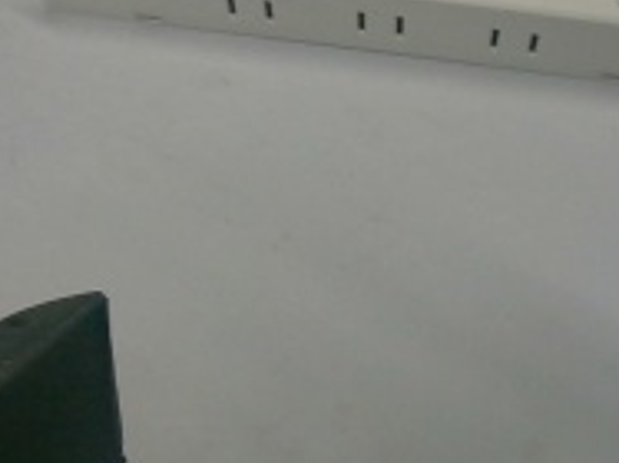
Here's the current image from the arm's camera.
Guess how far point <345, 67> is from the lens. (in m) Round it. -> 0.24
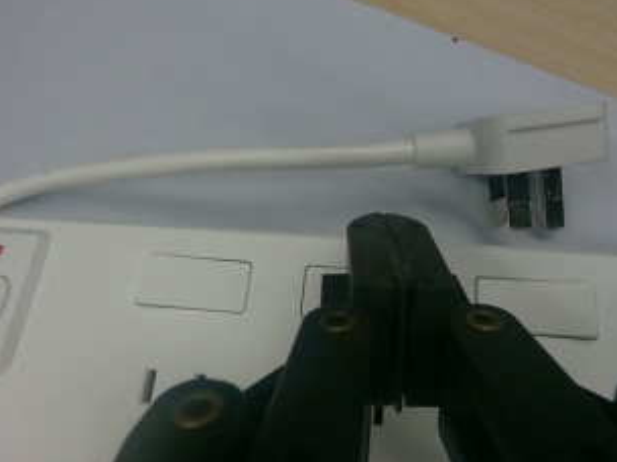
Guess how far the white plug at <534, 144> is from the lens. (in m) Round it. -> 0.11
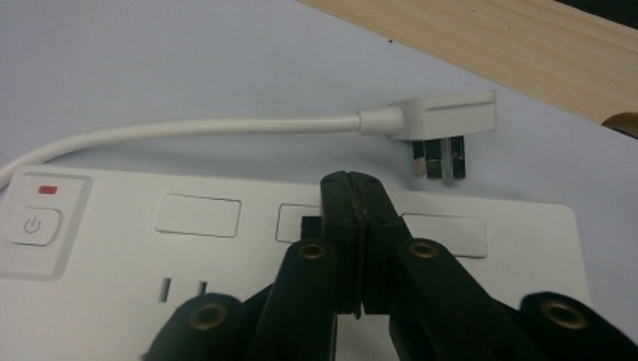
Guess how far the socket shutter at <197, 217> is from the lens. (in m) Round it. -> 0.12
